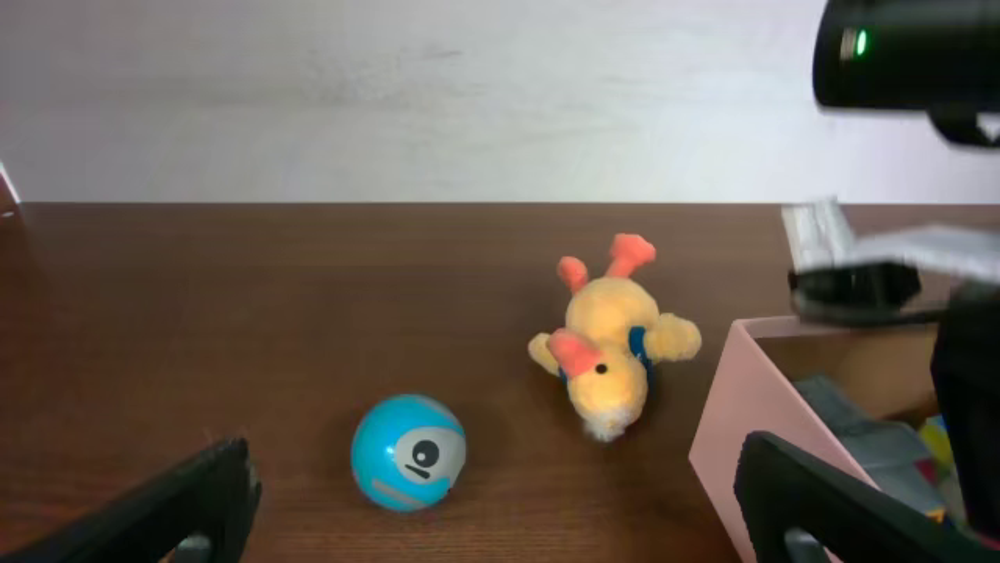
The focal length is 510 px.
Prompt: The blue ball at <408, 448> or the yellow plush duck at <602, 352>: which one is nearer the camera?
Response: The blue ball

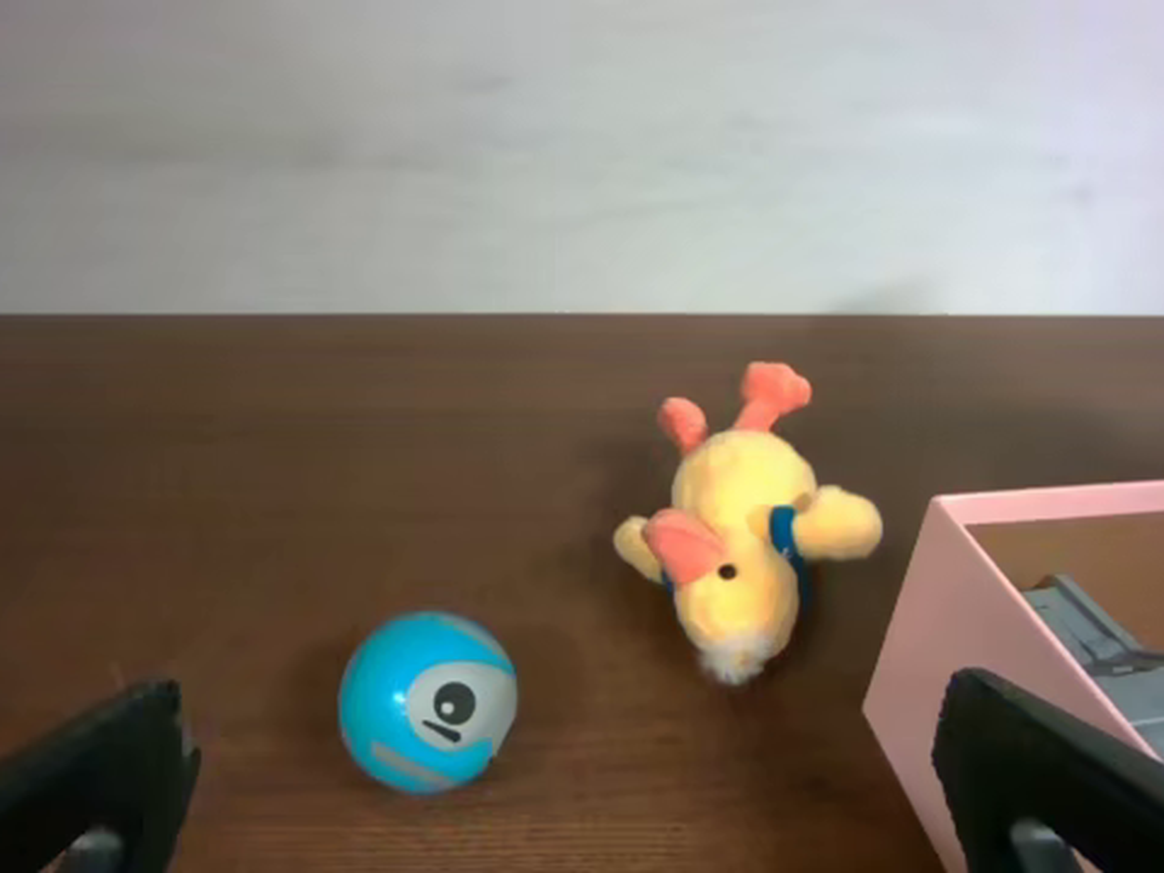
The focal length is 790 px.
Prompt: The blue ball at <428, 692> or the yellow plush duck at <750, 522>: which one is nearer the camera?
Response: The blue ball

